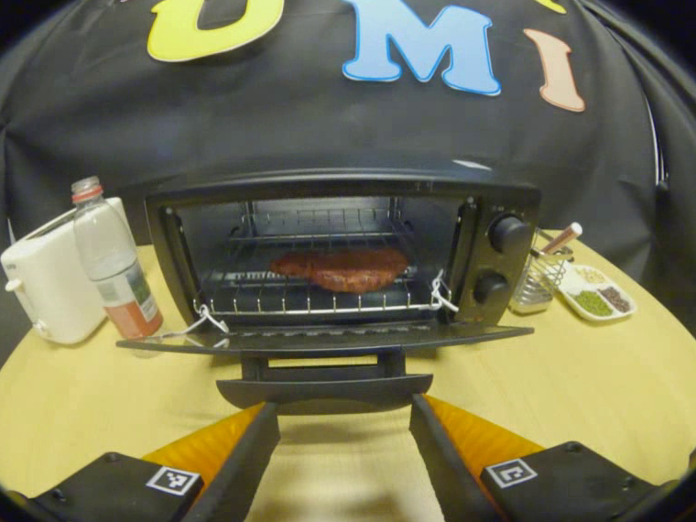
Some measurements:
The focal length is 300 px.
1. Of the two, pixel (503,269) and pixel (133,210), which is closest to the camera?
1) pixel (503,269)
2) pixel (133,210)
1
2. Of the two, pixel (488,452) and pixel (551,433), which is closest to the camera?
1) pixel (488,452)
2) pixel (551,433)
1
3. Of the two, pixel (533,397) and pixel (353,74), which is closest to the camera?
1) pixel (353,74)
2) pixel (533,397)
2
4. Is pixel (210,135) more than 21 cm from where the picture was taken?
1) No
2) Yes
2
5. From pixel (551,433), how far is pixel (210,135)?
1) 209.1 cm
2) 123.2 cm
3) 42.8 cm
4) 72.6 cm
4
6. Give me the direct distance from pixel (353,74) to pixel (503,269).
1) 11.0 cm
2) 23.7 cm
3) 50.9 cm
3
